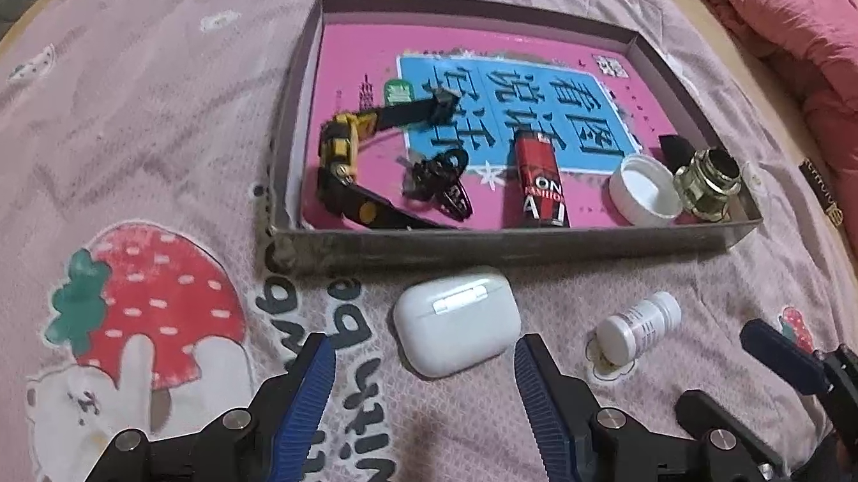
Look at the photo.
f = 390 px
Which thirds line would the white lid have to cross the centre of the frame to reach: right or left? Left
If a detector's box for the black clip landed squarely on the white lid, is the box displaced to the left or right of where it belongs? Right
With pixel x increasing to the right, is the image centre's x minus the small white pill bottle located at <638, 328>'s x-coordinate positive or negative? Negative
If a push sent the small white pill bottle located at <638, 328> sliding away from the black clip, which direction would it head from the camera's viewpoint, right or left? Right
